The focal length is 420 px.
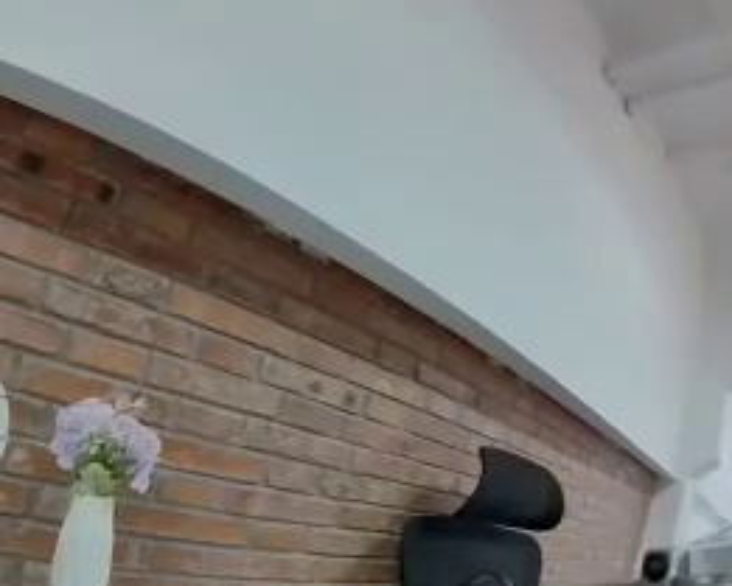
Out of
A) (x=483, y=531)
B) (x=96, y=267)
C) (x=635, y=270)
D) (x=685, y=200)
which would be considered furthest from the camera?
(x=685, y=200)

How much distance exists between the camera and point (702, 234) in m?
2.678

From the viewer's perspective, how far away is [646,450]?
1630 millimetres

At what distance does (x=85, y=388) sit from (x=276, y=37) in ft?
2.021

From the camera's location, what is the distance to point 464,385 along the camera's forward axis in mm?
1057

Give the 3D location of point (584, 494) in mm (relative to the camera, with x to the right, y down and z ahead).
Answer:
(922, 784, 1493)

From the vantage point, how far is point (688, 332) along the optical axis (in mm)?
2206

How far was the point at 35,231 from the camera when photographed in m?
0.541

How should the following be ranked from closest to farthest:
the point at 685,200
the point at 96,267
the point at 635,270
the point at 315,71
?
the point at 96,267 → the point at 315,71 → the point at 635,270 → the point at 685,200

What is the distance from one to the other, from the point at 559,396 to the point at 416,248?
758 millimetres

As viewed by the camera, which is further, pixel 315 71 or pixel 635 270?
pixel 635 270

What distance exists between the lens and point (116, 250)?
610 mm

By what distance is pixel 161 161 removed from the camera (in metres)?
0.614

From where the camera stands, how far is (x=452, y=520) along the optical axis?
85.7 centimetres

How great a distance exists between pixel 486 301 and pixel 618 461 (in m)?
1.462

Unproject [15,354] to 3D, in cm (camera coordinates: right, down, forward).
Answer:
(-48.8, 5.5, 49.3)

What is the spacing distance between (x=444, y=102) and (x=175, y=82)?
56.5 cm

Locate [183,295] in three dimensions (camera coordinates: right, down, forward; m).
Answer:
(-0.292, -0.005, 0.664)

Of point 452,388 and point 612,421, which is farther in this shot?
point 612,421

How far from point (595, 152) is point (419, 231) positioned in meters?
1.047

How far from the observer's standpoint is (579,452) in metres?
1.471

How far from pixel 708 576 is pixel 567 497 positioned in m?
1.510

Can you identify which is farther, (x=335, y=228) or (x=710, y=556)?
(x=335, y=228)
